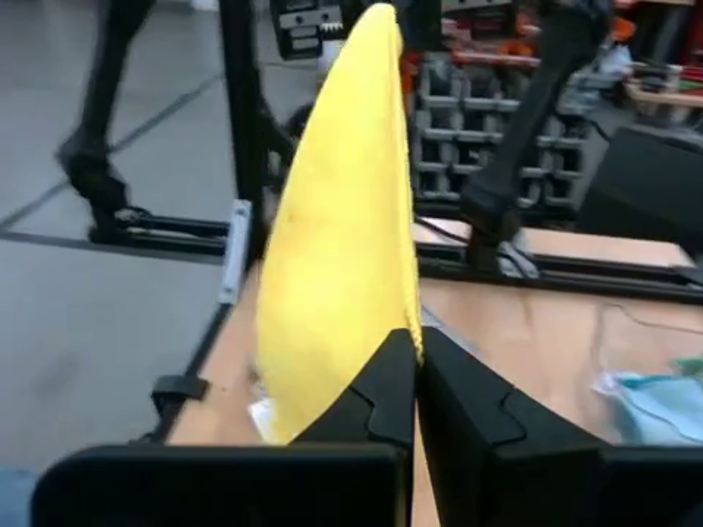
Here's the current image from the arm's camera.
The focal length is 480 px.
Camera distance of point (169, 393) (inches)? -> 21.4 in
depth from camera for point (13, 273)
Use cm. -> 201.9 cm
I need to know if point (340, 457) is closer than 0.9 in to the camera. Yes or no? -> no
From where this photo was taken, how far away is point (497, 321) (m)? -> 0.674 m
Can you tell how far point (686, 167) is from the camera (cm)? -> 181.8 cm
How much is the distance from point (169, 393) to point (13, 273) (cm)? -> 191.5 cm
